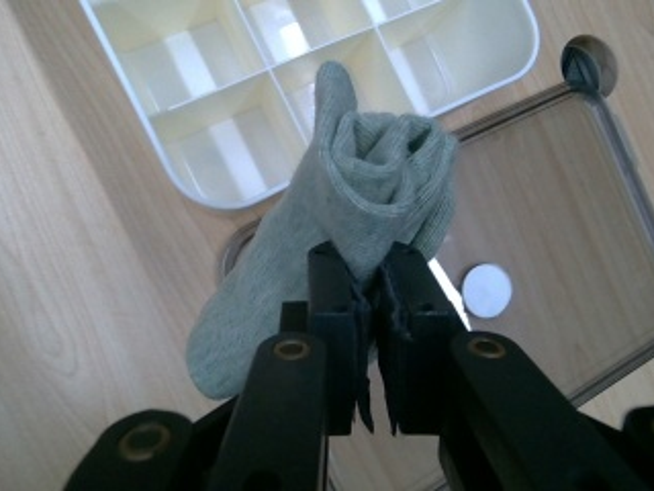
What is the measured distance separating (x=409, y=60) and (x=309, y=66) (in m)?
0.083

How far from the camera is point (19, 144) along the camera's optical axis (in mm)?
240

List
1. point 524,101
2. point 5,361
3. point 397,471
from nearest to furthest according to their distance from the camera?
point 5,361
point 397,471
point 524,101

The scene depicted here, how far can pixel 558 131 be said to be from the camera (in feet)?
1.040

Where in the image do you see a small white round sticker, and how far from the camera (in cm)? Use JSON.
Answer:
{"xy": [485, 289], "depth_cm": 29.7}

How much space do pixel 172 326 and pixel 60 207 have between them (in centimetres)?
9.0

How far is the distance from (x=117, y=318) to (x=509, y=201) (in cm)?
25.9

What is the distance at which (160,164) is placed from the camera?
256 millimetres

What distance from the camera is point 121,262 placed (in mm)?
249

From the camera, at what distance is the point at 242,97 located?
0.239 m

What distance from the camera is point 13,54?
0.241 m

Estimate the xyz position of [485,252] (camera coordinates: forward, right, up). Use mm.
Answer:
(300, 106, -5)

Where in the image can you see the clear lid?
[583,236]

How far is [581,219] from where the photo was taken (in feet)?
1.043

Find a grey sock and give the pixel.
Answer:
[340, 215]

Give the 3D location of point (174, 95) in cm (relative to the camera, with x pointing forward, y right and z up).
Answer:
(25.7, -8.9, 8.8)

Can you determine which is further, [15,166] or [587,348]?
[587,348]

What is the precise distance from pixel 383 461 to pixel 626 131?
0.967 ft

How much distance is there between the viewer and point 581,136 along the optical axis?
0.321 metres

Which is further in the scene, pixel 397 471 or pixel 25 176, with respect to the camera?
pixel 397 471
